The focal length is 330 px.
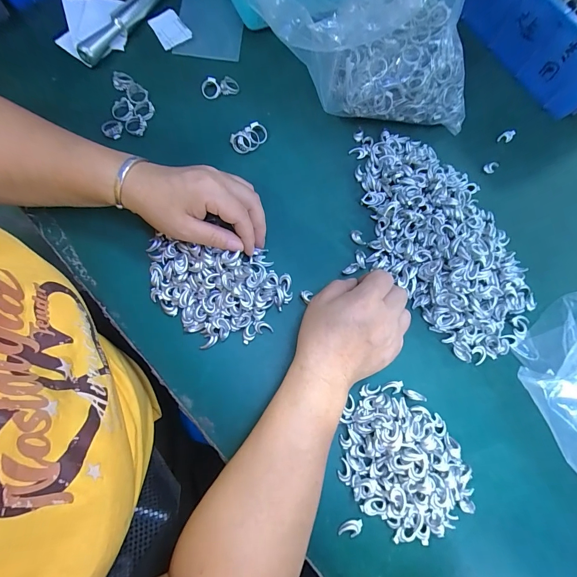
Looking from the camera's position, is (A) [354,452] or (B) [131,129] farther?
(B) [131,129]

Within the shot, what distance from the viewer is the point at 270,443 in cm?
24.9

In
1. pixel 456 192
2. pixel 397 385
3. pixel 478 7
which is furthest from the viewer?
pixel 478 7

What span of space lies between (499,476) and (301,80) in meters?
0.471

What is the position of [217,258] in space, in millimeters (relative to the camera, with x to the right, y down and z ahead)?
(-70, -29, 326)

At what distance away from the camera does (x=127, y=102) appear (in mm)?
393

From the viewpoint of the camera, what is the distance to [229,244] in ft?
1.043

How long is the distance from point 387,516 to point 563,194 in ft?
1.322

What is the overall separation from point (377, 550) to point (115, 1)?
707mm

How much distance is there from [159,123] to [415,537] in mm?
506

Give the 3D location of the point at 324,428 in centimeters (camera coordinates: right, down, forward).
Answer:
(2.8, 10.8, 25.8)

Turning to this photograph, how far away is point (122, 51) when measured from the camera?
1.439 feet

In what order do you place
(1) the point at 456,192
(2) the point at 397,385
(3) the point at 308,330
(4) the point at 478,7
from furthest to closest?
(4) the point at 478,7 > (1) the point at 456,192 > (2) the point at 397,385 > (3) the point at 308,330

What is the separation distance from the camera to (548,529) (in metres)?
0.299

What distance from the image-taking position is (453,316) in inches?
12.97

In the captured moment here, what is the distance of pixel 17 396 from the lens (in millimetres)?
190

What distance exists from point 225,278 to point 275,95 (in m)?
0.264

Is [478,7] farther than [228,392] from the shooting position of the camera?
Yes

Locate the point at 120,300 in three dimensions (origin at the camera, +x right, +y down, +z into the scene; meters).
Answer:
(-0.165, 0.011, 0.326)

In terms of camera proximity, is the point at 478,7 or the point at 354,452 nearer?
the point at 354,452

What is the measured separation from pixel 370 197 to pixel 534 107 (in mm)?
265

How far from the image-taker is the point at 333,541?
0.906 ft

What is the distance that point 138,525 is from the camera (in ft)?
0.964
